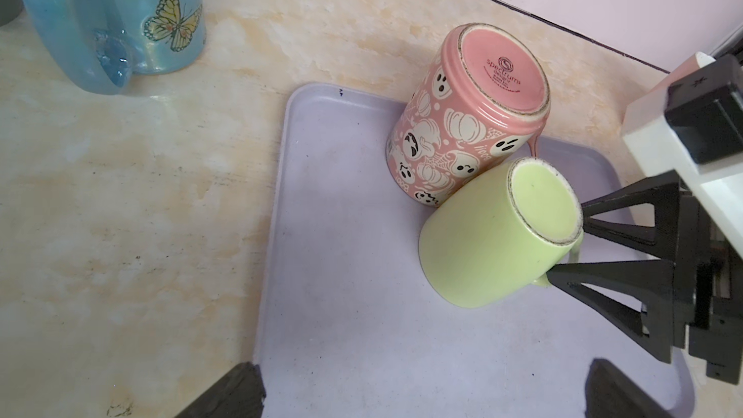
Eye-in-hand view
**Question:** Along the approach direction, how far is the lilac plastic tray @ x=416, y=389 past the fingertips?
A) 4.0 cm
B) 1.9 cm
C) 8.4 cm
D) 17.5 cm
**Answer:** C) 8.4 cm

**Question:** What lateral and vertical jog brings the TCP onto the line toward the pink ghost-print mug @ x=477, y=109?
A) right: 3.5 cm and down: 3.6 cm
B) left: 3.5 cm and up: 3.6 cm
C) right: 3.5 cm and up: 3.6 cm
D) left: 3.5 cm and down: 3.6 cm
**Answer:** C) right: 3.5 cm and up: 3.6 cm

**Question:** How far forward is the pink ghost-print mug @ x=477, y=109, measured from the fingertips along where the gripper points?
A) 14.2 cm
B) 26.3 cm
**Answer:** A) 14.2 cm

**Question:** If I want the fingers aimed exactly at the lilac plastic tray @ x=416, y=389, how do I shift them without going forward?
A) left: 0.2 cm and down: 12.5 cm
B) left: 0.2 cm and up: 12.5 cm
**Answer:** A) left: 0.2 cm and down: 12.5 cm

